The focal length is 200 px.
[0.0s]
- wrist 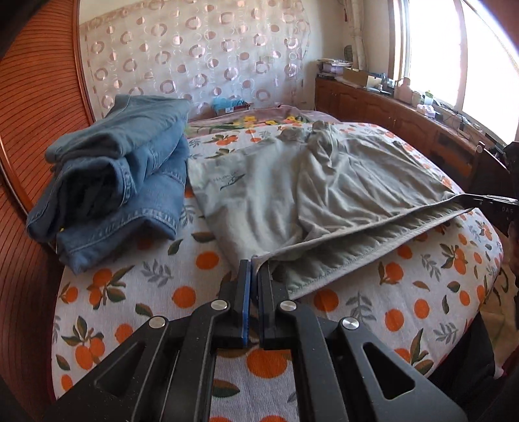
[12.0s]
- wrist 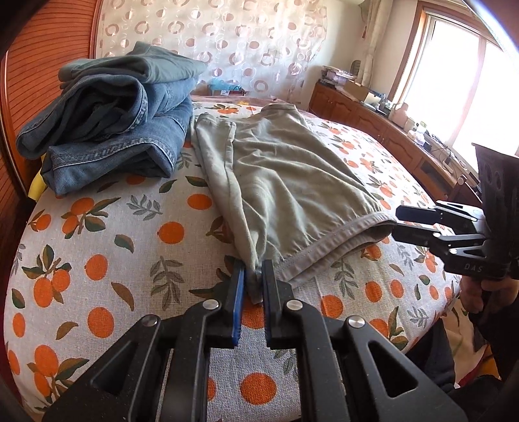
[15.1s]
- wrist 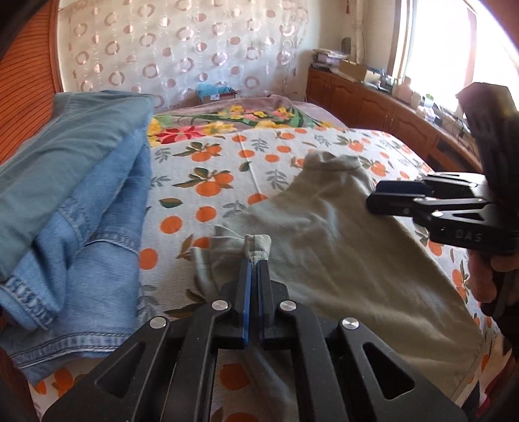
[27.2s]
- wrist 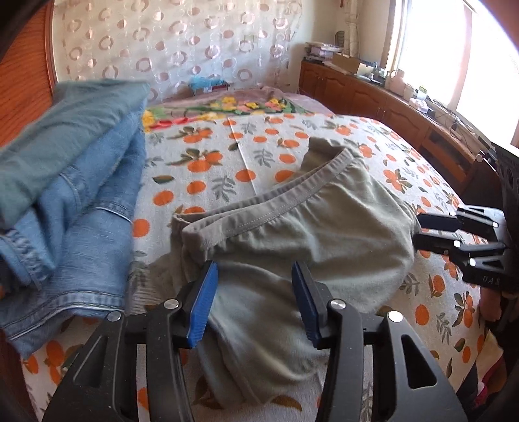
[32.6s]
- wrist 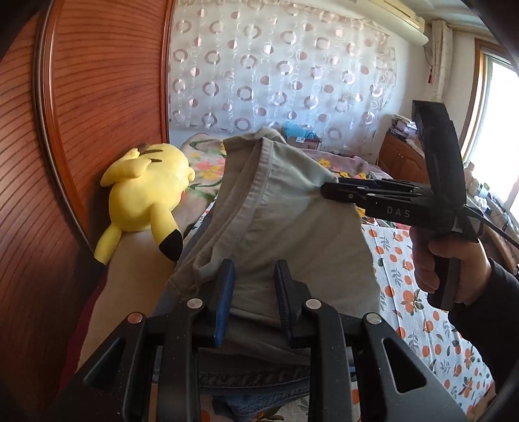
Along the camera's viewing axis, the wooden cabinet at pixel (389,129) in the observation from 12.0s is 119 cm out.
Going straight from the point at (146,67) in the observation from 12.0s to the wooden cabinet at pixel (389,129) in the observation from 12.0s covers 168 cm.
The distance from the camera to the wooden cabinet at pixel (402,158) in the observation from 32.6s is 154 cm.
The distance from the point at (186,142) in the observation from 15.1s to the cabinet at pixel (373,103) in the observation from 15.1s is 158 cm.
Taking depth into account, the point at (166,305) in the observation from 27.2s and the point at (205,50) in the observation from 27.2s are 201 cm apart.
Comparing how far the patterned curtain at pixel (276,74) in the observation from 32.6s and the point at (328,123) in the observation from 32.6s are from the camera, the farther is the point at (328,123) in the observation from 32.6s.
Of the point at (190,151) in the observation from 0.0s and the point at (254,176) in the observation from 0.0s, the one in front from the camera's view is the point at (254,176) in the observation from 0.0s.
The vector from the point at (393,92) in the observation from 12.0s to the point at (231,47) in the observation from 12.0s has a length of 166 cm.
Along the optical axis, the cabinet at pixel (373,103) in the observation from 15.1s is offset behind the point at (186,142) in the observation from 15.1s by 90 cm.
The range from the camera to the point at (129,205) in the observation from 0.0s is 16 cm.
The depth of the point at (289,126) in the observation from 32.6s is 177 cm.
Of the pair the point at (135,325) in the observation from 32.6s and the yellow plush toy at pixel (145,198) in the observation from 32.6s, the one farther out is the yellow plush toy at pixel (145,198) in the observation from 32.6s.
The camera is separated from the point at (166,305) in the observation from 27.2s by 7 cm.
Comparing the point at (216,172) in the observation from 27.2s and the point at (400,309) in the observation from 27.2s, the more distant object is the point at (216,172) in the observation from 27.2s.
